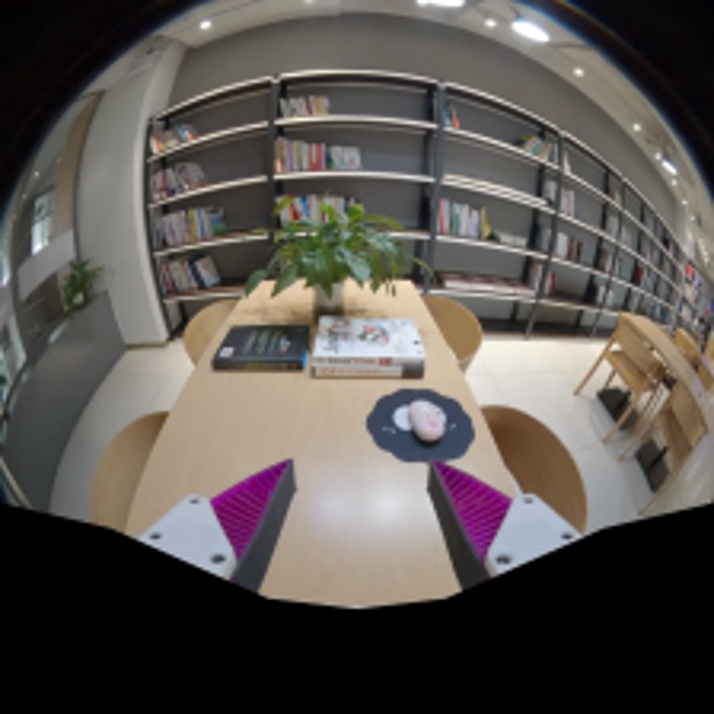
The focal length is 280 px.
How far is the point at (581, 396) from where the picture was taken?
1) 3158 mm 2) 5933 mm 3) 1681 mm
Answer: 3
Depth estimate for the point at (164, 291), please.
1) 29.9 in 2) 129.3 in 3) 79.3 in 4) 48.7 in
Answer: 3
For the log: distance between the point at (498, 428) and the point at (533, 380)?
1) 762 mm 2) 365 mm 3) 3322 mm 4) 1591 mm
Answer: 4
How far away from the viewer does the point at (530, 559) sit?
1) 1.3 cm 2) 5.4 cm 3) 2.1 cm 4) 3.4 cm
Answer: 2
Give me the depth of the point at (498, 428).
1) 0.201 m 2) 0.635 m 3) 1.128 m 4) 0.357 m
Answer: 2
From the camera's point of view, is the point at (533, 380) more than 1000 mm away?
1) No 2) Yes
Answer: 2
